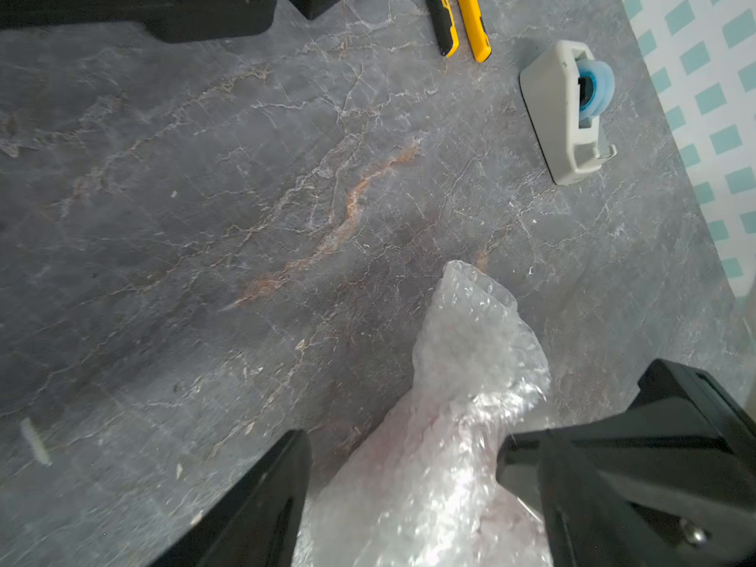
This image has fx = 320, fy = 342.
1. offset fingertips→the bubble wrap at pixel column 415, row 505, gripper frame, all three axes
Give it in m.
left by 0.002m, down by 0.040m, forward by 0.009m
